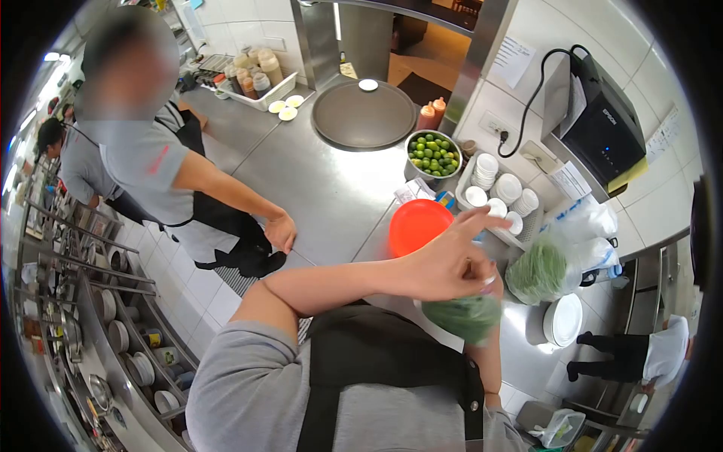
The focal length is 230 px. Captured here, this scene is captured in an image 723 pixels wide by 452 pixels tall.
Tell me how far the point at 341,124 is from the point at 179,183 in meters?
0.598

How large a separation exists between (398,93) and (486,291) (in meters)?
0.874

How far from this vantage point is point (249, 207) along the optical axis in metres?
0.559

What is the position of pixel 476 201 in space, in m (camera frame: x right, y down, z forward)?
(0.364, -0.095, 0.634)

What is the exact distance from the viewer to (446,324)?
0.987ft

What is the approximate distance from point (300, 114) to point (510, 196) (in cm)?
81.3

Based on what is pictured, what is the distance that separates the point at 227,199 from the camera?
51.0 cm

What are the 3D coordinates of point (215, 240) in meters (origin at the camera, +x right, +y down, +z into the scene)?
(-0.460, 0.027, 0.658)

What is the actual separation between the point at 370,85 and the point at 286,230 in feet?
2.249

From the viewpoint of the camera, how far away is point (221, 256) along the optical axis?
0.713 m

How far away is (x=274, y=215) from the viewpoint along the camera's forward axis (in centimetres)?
63.4

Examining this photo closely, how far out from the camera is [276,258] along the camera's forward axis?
1.395 metres

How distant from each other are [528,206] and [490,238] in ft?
0.562

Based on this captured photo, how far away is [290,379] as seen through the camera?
187 millimetres

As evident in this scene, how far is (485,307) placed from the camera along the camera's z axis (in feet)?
0.853

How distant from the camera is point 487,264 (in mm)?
251

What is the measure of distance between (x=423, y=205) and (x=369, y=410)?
1.334ft

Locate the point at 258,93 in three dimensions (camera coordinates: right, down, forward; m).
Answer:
(-0.399, -0.567, 0.762)
